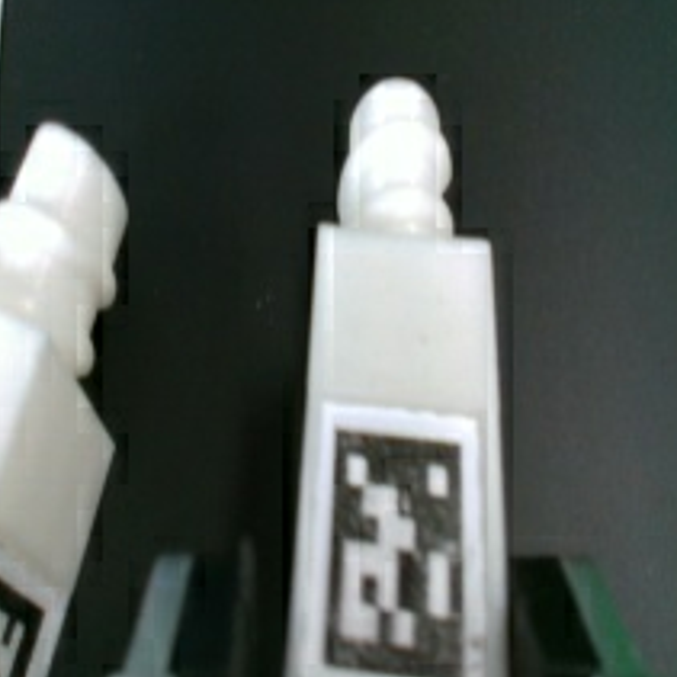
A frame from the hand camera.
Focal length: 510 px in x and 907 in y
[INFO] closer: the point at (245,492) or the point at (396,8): the point at (245,492)
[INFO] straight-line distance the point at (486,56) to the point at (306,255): 6.0 cm
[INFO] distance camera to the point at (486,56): 13.9 cm
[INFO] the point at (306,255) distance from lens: 12.3 cm
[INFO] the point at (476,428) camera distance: 7.4 cm
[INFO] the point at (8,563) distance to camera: 8.0 cm
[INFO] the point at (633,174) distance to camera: 12.9 cm
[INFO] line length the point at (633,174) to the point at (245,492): 10.6 cm
